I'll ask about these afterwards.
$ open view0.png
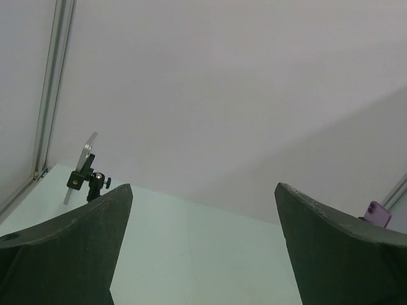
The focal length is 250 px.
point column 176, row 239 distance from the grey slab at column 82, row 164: 13 inches
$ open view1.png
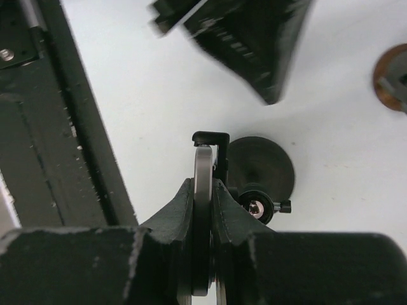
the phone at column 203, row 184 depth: 4 inches
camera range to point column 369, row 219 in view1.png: 14 inches
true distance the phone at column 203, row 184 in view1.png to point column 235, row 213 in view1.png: 1 inch
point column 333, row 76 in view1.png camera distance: 14 inches
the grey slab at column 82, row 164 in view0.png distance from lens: 18 inches
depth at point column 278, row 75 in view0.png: 27 inches
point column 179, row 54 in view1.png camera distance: 14 inches
